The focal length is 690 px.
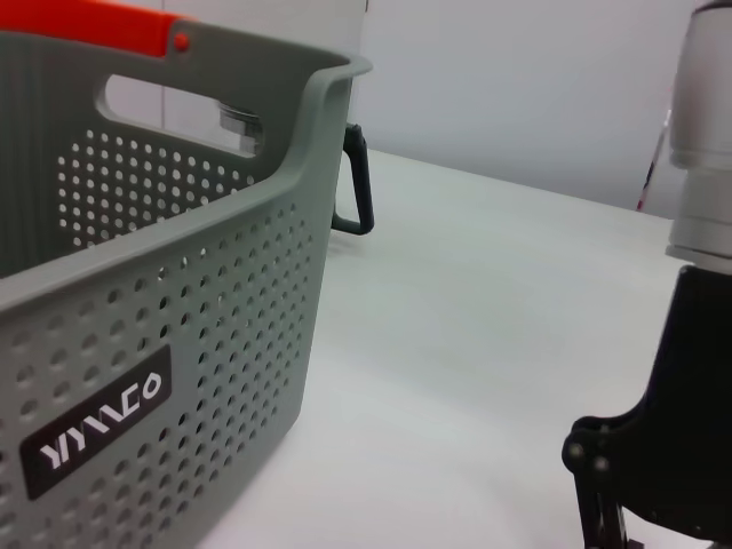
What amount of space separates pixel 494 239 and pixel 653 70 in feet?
1.076

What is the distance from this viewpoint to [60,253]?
0.447 m

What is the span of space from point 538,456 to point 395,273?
23.3 cm

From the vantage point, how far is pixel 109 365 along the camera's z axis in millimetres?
202

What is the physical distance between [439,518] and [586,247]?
44.0 centimetres

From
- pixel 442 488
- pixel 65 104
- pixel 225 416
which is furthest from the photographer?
pixel 65 104

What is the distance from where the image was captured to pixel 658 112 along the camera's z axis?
0.843 meters

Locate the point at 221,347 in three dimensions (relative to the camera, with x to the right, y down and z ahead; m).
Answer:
(-0.051, 0.026, 0.260)

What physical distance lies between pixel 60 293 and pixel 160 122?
0.467 m

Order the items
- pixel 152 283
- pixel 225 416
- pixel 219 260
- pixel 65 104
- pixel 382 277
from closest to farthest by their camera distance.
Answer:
pixel 152 283
pixel 219 260
pixel 225 416
pixel 65 104
pixel 382 277

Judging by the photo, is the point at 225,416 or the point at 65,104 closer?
the point at 225,416

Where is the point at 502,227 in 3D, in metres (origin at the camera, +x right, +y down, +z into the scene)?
(0.151, -0.054, 0.728)

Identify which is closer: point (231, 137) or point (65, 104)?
point (65, 104)

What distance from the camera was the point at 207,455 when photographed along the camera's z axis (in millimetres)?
276

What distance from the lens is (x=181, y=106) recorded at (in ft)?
2.016

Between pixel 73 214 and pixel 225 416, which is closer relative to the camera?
pixel 225 416

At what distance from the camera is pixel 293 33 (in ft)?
2.488

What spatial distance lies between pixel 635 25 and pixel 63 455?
0.816 m

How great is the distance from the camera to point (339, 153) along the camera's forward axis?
31.3cm

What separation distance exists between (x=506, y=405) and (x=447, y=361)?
5.3 centimetres

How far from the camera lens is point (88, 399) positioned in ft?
0.653

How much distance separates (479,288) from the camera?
0.578 m

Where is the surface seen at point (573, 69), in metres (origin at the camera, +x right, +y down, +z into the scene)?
(0.262, -0.255, 0.855)
